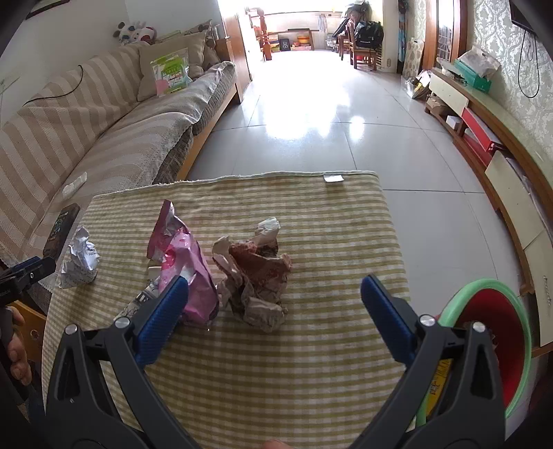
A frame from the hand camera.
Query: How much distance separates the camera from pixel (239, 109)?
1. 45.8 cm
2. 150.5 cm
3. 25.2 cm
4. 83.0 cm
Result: 2.
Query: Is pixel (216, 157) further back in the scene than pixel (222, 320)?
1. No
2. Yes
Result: 2.
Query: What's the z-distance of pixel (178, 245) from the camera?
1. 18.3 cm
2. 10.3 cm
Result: 1.
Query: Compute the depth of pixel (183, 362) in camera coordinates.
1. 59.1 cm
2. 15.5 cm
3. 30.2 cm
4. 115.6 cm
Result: 2.
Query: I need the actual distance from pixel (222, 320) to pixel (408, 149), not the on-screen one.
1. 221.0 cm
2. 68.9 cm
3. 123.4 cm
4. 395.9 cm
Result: 3.
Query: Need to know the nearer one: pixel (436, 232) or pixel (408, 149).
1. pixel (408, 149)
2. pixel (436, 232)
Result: 2.
